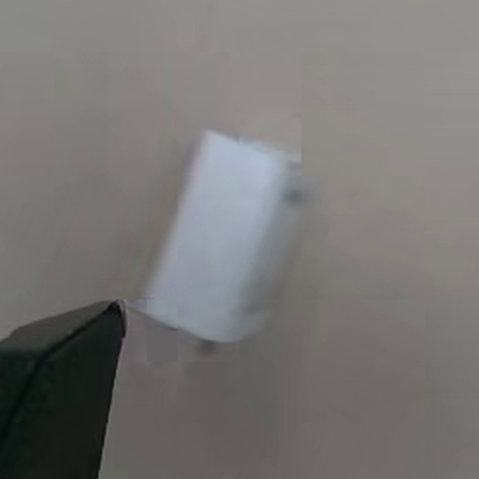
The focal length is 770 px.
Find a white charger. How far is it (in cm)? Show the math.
Location: (213, 286)
Opposite edges: (191, 335), (267, 147)
Size in pixels = sqrt((267 - 191)**2 + (335 - 147)**2) = 203 px
Actual size ~ 4.4 cm
Depth = focal length * actual size / size in pixels = 770 * 4.4 / 203 = 16.7 cm
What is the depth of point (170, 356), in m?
0.202
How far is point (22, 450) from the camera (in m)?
0.068
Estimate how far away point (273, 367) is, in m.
0.198
